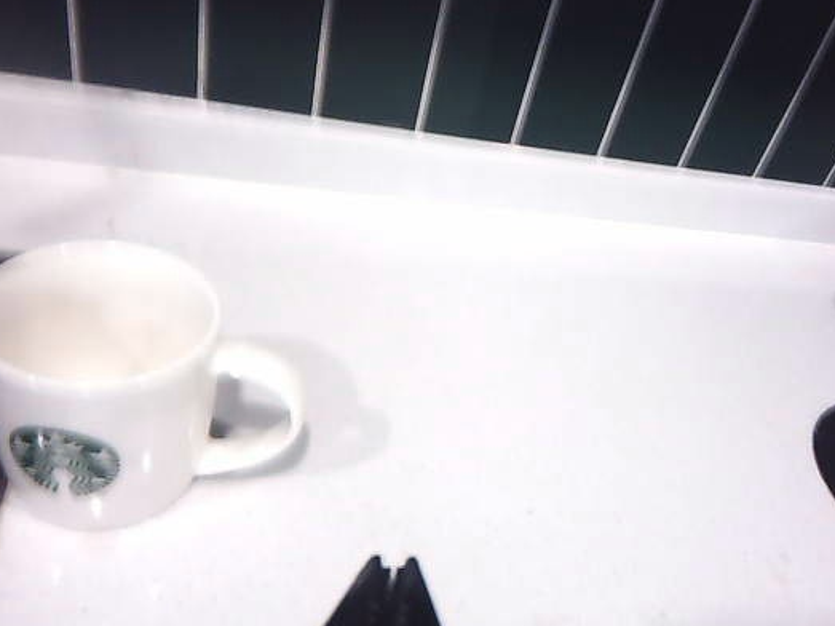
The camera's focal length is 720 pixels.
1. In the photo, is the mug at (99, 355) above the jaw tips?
yes
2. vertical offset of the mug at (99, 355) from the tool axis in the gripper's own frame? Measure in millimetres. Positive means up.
-90
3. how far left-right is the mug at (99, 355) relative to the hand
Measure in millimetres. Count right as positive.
-144
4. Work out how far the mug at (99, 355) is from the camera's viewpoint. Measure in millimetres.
295
